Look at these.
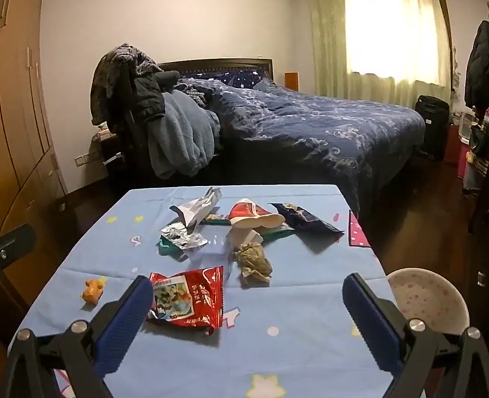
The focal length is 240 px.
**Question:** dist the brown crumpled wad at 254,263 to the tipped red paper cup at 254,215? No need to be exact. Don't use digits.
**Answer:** ten centimetres

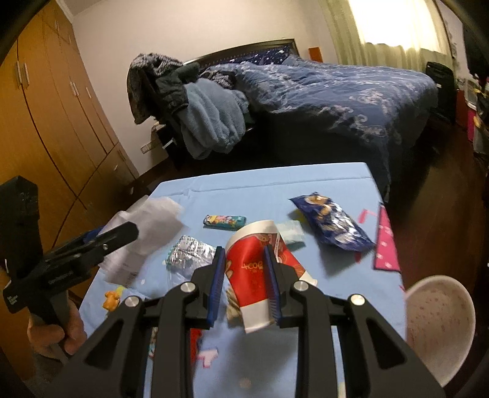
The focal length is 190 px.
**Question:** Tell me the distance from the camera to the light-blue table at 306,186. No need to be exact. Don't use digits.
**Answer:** thirty-three centimetres

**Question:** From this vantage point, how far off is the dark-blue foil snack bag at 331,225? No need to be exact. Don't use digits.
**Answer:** twenty-three centimetres

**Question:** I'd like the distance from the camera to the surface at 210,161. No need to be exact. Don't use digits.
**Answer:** eighty-nine centimetres

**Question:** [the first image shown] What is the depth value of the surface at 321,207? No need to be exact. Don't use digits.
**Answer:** forty-seven centimetres

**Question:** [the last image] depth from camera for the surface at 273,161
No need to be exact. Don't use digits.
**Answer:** ninety-eight centimetres

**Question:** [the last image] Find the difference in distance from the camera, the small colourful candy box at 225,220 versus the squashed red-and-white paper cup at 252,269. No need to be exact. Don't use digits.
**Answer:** twenty-one centimetres

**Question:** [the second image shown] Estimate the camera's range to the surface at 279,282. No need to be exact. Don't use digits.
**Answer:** eight centimetres

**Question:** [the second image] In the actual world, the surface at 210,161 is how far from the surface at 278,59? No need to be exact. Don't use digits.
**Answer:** one hundred ninety-two centimetres

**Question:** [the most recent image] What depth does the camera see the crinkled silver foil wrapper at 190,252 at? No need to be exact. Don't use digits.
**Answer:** twenty-eight centimetres

